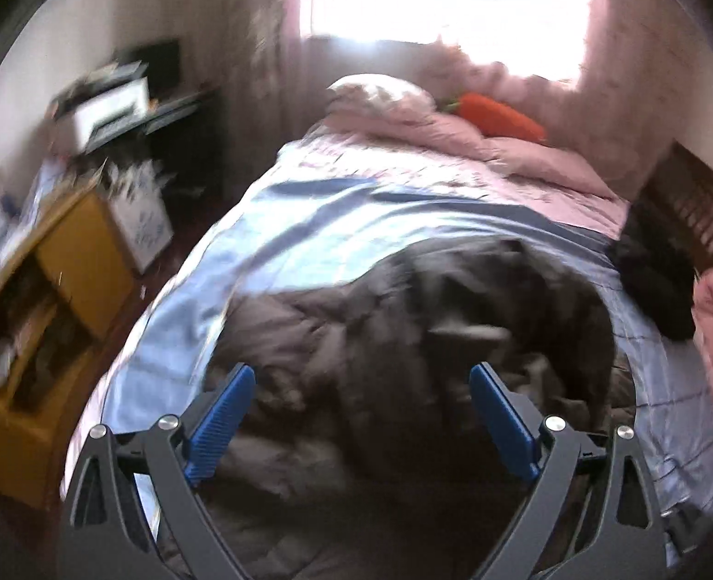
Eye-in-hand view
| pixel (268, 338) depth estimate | 285 mm |
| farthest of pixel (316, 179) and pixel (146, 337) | Pixel (316, 179) |
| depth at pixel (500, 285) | 196 mm |
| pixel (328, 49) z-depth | 1021 mm |
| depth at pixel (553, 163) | 880 mm |
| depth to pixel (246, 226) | 547 mm |
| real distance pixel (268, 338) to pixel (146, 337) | 248 mm |
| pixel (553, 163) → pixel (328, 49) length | 1172 mm |
